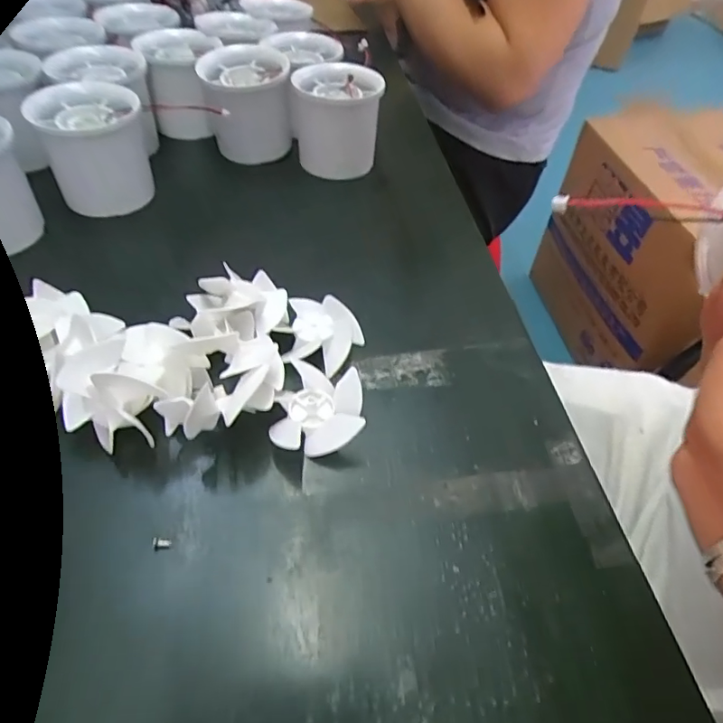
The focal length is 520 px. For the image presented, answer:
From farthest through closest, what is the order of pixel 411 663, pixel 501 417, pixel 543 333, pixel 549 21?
pixel 543 333 → pixel 549 21 → pixel 501 417 → pixel 411 663

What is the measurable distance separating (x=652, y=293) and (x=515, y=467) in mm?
916

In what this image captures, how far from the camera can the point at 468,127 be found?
0.627 metres

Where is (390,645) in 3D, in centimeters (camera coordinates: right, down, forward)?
(0.9, 8.7, 16.0)

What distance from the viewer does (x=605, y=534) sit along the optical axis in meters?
0.188

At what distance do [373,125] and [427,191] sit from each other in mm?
58

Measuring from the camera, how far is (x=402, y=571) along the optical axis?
0.175 m

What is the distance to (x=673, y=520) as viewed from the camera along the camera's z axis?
28.1 centimetres

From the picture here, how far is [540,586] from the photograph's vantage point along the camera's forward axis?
0.571 feet

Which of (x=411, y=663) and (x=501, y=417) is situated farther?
(x=501, y=417)

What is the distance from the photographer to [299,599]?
0.167 meters

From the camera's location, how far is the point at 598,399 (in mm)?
339

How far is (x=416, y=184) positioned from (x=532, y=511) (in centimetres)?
23.9

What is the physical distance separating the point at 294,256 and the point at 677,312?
0.864 metres

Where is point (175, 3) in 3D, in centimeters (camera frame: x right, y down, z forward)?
(-16.9, -32.6, 47.4)

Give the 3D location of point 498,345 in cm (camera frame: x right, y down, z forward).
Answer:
(6.6, -0.8, 25.0)

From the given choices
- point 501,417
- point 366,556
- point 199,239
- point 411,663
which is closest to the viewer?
point 411,663

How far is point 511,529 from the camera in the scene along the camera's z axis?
187 mm

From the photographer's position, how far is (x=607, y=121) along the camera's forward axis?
1.080 metres

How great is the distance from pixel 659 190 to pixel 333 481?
4.016 ft

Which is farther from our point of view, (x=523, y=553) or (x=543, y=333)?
(x=543, y=333)

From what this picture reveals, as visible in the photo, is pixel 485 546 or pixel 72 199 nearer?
pixel 485 546

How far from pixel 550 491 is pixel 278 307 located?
13.6 cm
